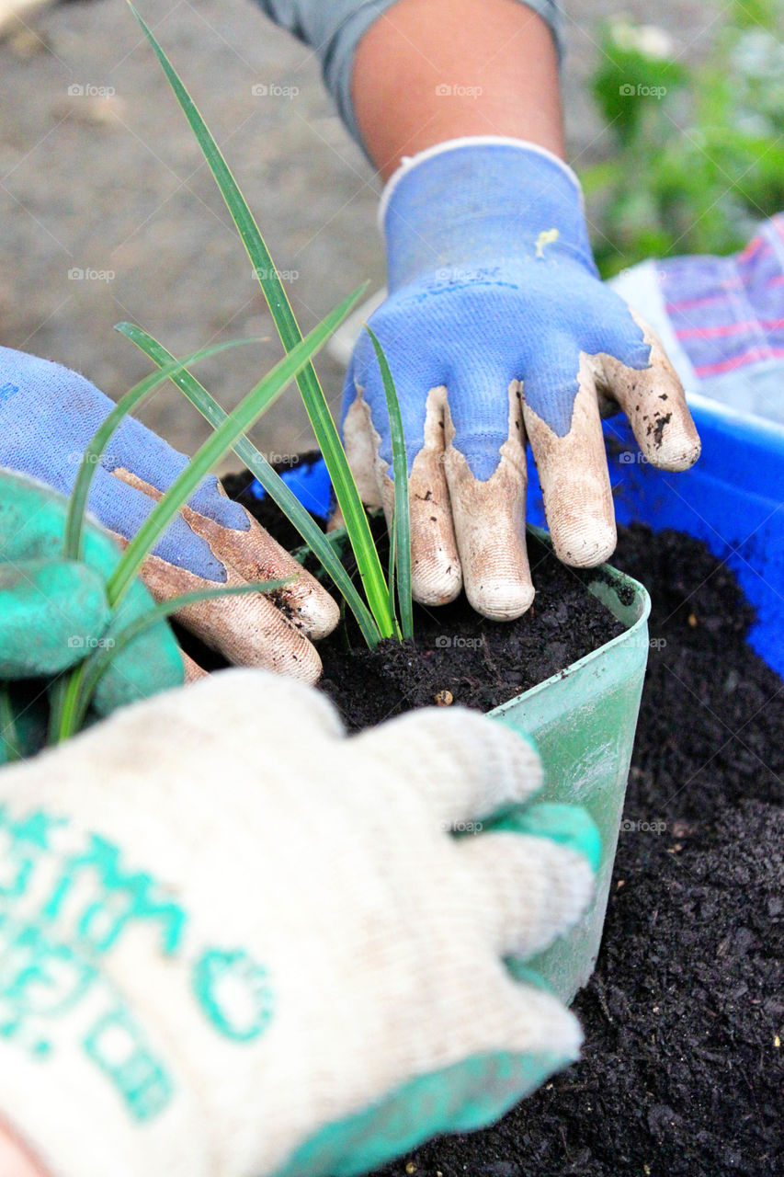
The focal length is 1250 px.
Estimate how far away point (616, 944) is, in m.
0.50
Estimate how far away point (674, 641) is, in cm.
59.9
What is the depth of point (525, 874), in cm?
31.1
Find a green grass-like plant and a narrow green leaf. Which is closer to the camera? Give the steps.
Green grass-like plant: at (166, 509), depth ≈ 34.2 cm
Narrow green leaf: at (265, 480), depth ≈ 40.9 cm
Depths: 34.2 < 40.9
Closer to the camera: green grass-like plant
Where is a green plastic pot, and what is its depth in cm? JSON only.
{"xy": [585, 752], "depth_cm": 41.5}
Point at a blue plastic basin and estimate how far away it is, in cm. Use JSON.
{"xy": [687, 501], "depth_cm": 58.2}
